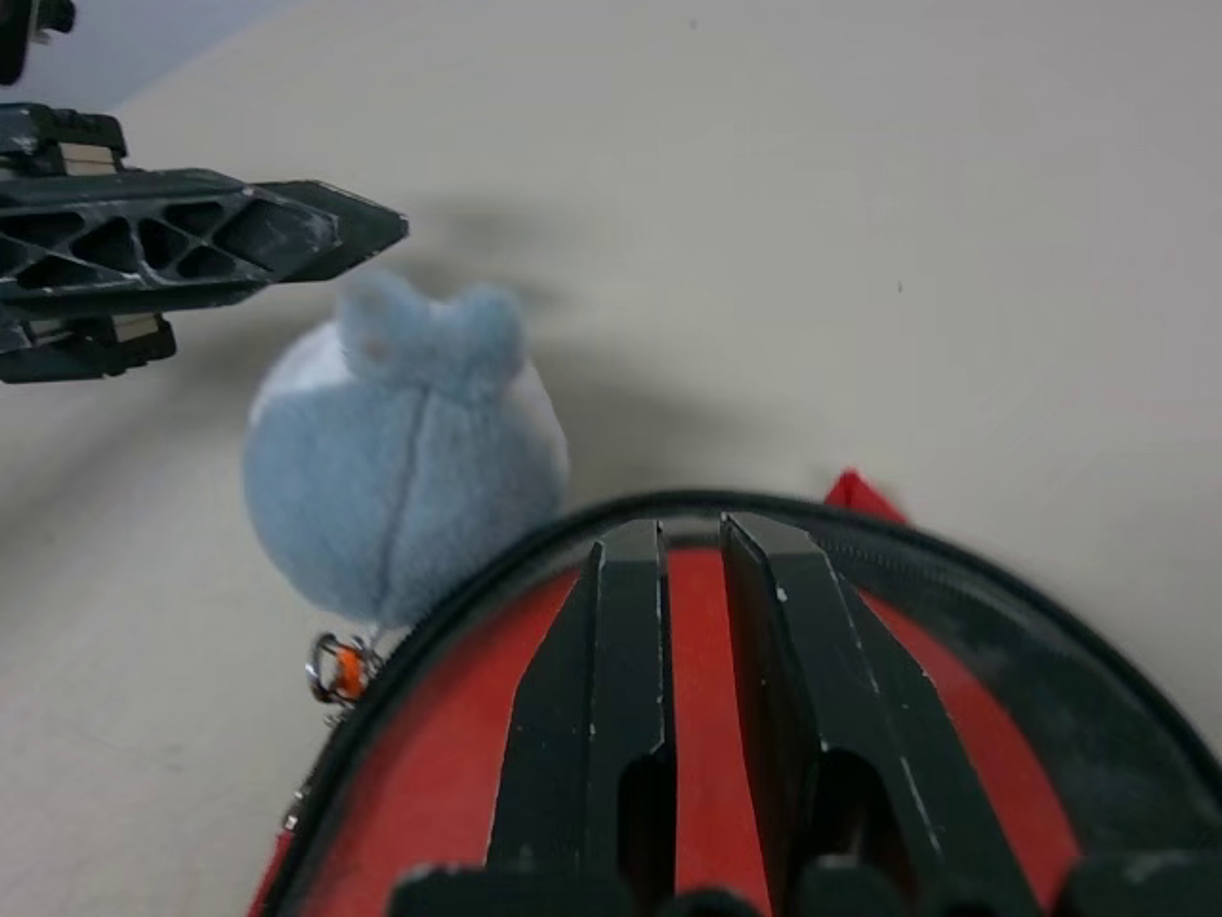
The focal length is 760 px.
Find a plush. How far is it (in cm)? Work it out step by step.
Location: (405, 440)
Edges: (315, 329), (491, 556)
Size in the image = √((491 − 315)² + (556 − 329)²) = 287 px
True size ≈ 6.0 cm
Depth = focal length × true size ÷ size in the image = 760 × 6.0 ÷ 287 = 15.9 cm
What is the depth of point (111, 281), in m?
0.160
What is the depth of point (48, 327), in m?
0.179
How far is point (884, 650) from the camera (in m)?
0.068
